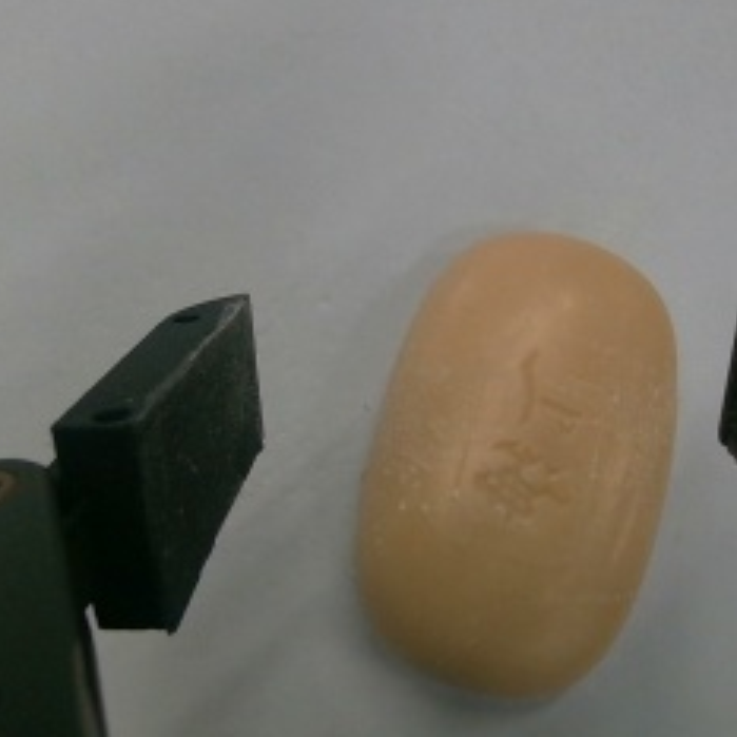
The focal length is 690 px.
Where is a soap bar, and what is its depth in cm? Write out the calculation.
Location: (520, 460)
Opposite edges: (455, 685), (585, 245)
Size in the image = sqrt((585 - 455)^2 + (685 - 245)^2) = 459 px
Actual size ≈ 9.1 cm
Depth = focal length * actual size / size in the image = 690 * 9.1 / 459 = 13.7 cm
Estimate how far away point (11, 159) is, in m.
0.160
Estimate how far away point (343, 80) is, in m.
0.173
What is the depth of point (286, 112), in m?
0.169
